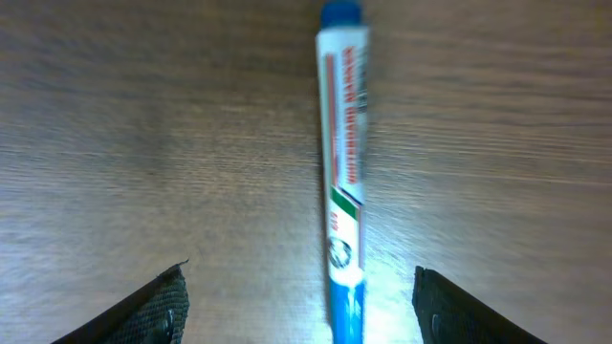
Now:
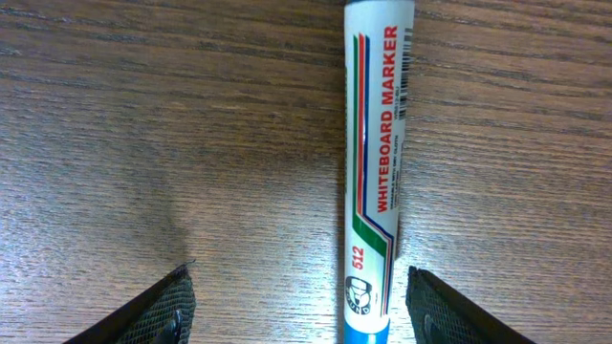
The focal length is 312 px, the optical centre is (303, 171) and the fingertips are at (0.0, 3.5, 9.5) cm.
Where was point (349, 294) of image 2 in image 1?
[330, 252]
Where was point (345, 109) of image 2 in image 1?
[321, 108]
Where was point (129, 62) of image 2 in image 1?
[156, 78]
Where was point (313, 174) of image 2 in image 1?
[300, 159]
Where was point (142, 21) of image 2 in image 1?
[160, 47]
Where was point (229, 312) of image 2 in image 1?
[234, 278]
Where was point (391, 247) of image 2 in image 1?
[362, 213]
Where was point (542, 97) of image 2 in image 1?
[473, 96]
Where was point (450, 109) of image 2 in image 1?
[403, 106]
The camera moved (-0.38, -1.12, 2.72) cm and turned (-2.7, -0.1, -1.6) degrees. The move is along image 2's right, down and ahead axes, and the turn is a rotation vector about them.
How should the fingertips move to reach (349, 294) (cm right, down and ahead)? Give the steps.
In image 1: (330, 252)
Lens distortion: small
Without the rotation = (330, 252) rotated by (2.7, 0.1, 1.6) degrees = (328, 237)
Disparity in y = 237 - 294 = -57 px
Pixels from centre = 237 - 171 = 66 px
Depth = (focal length · move down - pixels from centre · move ahead) / disparity = (312 · (-1.12) - 66 · 2.72) / (-57) = (-349.44 - 179.52) / (-57) = -528.96 / (-57) = 9.3 cm
Right of the camera = (x - centre x) · depth / focal length = (349 - 303) · 9.3 / 312 = 1.4 cm
Down from the camera = (y - centre y) · depth / focal length = (294 - 171) · 9.3 / 312 = 3.7 cm
From the fingertips = (right, down, depth) - fingertips = (1.4, 3.7, 9.3) - (0.0, 3.5, 9.5) = (1.4, 0.2, -0.2) cm
Between the fingers? yes
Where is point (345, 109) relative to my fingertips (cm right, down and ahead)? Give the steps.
In image 1: (321, 108)
Lens distortion: small
Without the rotation = (321, 108) rotated by (2.7, 0.1, 1.6) degrees = (324, 93)
Disparity in x = 324 - 345 = -21 px
Pixels from centre = 324 - 303 = 21 px
Depth = (focal length · move right - pixels from centre · move ahead) / disparity = (312 · (-0.38) - 21 · 2.72) / (-21) = (-118.56 - 57.12) / (-21) = -175.68 / (-21) = 8.4 cm
Right of the camera = (x - centre x) · depth / focal length = (345 - 303) · 8.4 / 312 = 1.1 cm
Down from the camera = (y - centre y) · depth / focal length = (109 - 171) · 8.4 / 312 = -1.7 cm
From the fingertips = (right, down, depth) - fingertips = (1.1, -1.7, 8.4) - (0.0, 3.5, 9.5) = (1.1, -5.2, -1.1) cm
Between the fingers? no
